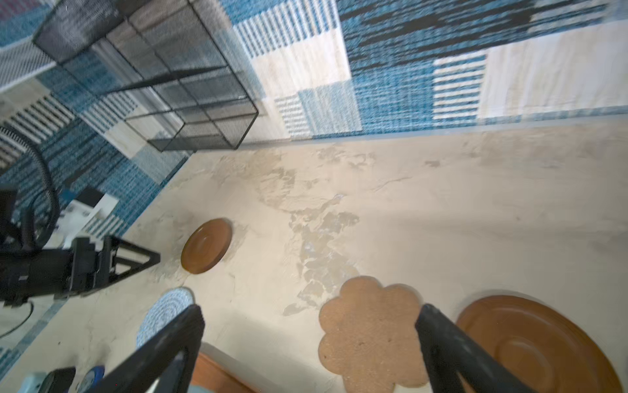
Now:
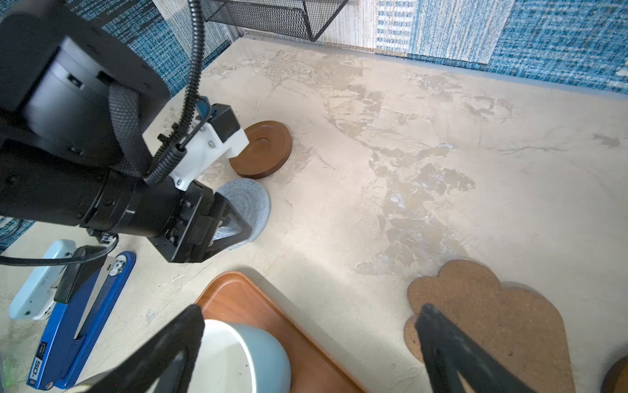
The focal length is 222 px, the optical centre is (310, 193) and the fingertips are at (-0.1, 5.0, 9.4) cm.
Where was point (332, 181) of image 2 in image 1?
[263, 246]
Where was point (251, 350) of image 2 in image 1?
out of view
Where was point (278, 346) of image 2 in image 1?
out of view
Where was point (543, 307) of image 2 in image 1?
[406, 295]
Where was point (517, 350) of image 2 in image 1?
[393, 335]
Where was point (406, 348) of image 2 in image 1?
[321, 366]
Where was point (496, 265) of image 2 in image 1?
[378, 274]
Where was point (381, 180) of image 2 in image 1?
[298, 235]
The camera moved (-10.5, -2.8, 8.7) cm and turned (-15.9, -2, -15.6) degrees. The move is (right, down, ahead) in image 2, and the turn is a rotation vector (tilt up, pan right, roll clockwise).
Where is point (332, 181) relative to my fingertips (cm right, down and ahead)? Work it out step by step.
Same point in image 1: (263, 246)
Lens distortion: small
Corrected for the turn = (263, 246) rotated by (15.9, 2, 15.6) degrees = (268, 171)
Disparity in x = 268 - 332 = -64 px
Pixels from centre = 268 - 310 = -42 px
Depth = (focal length · move right - pixels from centre · move ahead) / disparity = (222 · (-10.5) - (-42) · 8.7) / (-64) = (-2331 - (-365.4)) / (-64) = -1965.6 / (-64) = 30.7 cm
Right of the camera = (x - centre x) · depth / focal length = (332 - 310) · 30.7 / 222 = 3.0 cm
Down from the camera = (y - centre y) · depth / focal length = (181 - 193) · 30.7 / 222 = -1.7 cm
From the fingertips = (right, down, depth) - fingertips = (3.0, -1.7, 30.7) - (-0.1, 5.0, 9.4) = (3.1, -6.7, 21.3) cm
Between the fingers? no
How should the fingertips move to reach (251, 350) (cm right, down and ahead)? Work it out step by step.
Same point in image 1: out of view, so can't triangulate
Estimated depth ≈ 14.2 cm
Right of the camera ≈ -3.8 cm
Down from the camera ≈ 9.4 cm
From the fingertips = (right, down, depth) - fingertips = (-3.8, 9.4, 14.2) - (-0.1, 5.0, 9.4) = (-3.7, 4.4, 4.8) cm
Between the fingers? no
